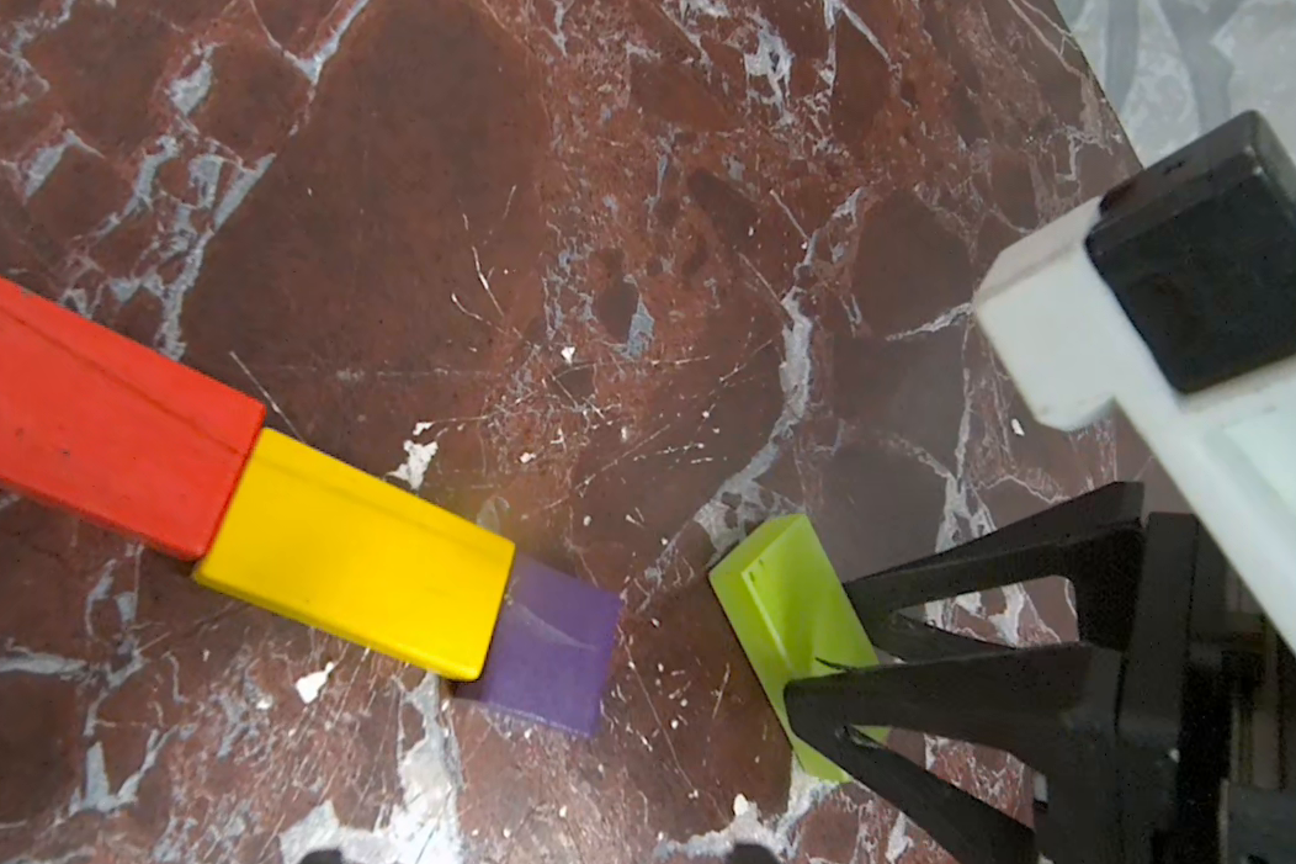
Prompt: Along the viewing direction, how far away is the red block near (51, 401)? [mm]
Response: 144 mm

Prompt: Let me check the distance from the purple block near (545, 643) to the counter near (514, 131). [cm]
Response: 12.7 cm

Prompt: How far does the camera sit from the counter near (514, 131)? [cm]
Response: 22.4 cm

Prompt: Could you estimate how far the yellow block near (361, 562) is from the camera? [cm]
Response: 16.5 cm

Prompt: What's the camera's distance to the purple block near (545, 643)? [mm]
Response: 181 mm

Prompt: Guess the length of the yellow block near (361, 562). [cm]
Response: 5.9 cm

